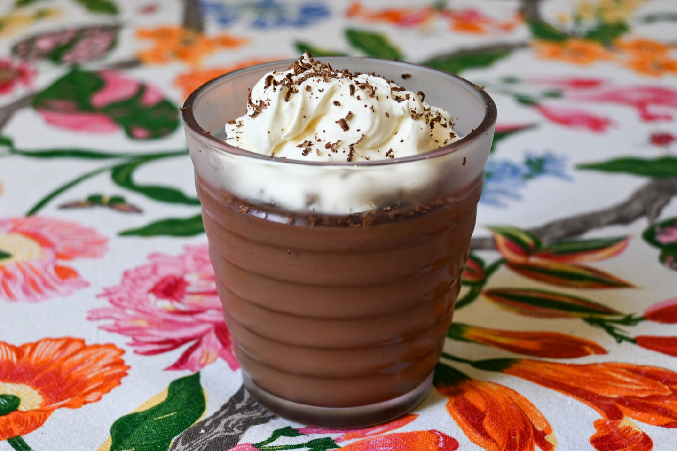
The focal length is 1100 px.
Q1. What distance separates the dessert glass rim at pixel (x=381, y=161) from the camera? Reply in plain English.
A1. 27.5 cm from the camera.

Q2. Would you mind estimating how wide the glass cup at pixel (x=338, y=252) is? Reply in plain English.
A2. Just about 7.0 cm.

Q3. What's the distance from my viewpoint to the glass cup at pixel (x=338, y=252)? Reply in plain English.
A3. It's 28.8 cm away.

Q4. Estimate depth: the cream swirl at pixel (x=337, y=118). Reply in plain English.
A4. Roughly 29.5 cm.

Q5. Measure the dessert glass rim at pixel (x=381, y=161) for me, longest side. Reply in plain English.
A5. 8.4 cm or so.

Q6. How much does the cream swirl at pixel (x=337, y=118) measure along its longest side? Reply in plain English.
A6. close to 6.0 cm

